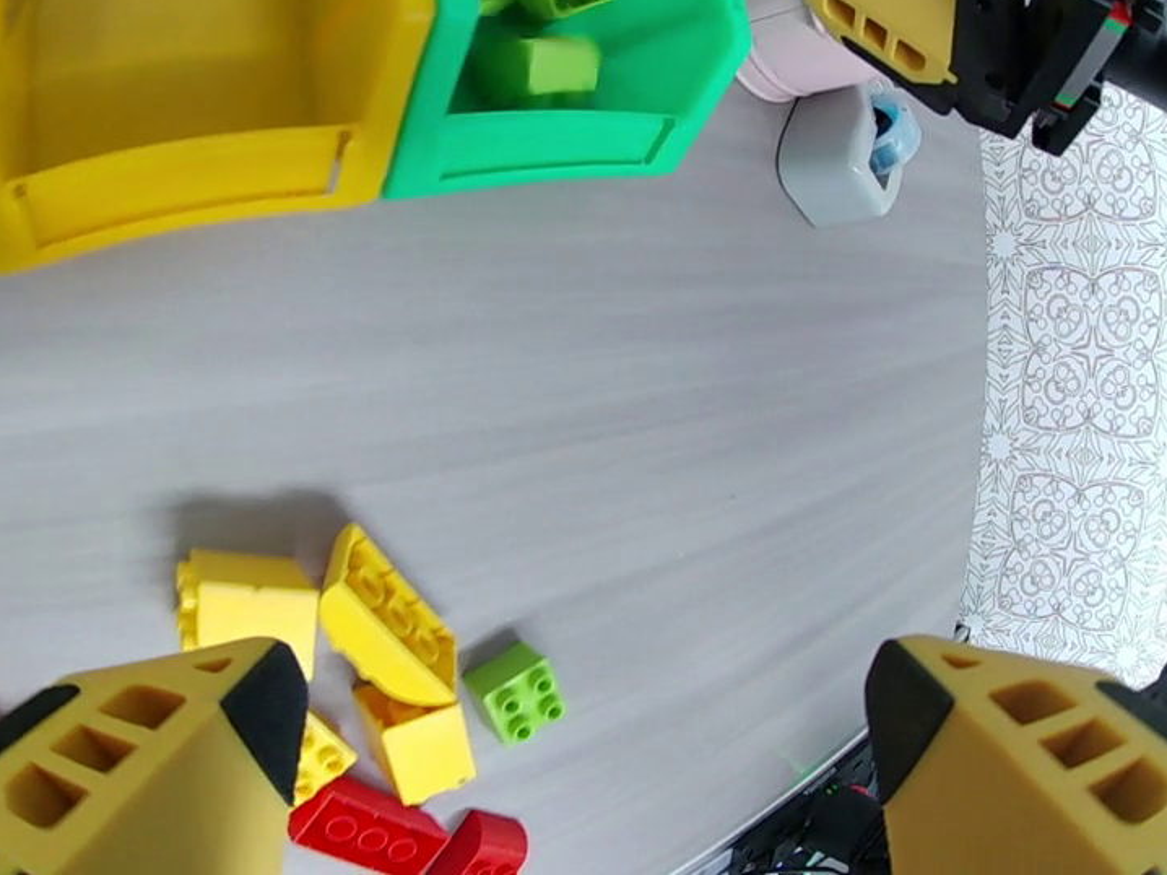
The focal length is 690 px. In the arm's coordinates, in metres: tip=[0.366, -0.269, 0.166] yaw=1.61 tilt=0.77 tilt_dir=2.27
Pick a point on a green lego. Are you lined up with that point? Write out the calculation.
Green lego: pixel (519, 693)
Spot straight below the gripper: (287, 500)
Offset right in the image ≈ 0.081 m
Offset up in the image ≈ -0.086 m
Image right, in the arm's axes = (cos(yaw), sin(yaw)) = (cos(1.61), sin(1.61)) = (-0.039, 0.999)
Image up, in the arm's axes = (-sin(yaw), cos(yaw)) = (-0.999, -0.039)
Move = offset right × image right + offset up × image up = 0.081 × (-0.039, 0.999) + (-0.086) × (-0.999, -0.039) = (0.083, 0.084) m
Goal = tip + move = (0.366, -0.269) + (0.083, 0.084) = (0.449, -0.185) m
Distance to move = √(0.083² + 0.084²) = 0.118 m
Lined up (within 0.02 m)? 0.118 ≥ 0.02, so no
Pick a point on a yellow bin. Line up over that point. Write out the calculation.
Yellow bin: pixel (169, 51)
Spot straight below the gripper: (287, 500)
Offset right in the image ≈ -0.048 m
Offset up in the image ≈ 0.146 m
Image right, in the arm's axes = (cos(yaw), sin(yaw)) = (cos(1.61), sin(1.61)) = (-0.039, 0.999)
Image up, in the arm's axes = (-sin(yaw), cos(yaw)) = (-0.999, -0.039)
Move = offset right × image right + offset up × image up = -0.048 × (-0.039, 0.999) + 0.146 × (-0.999, -0.039) = (-0.144, -0.054) m
Goal = tip + move = (0.366, -0.269) + (-0.144, -0.054) = (0.222, -0.323) m
Distance to move = √((-0.144)² + (-0.054)²) = 0.154 m
Lined up to begin with (within 0.02 m)? 0.154 ≥ 0.02, so no
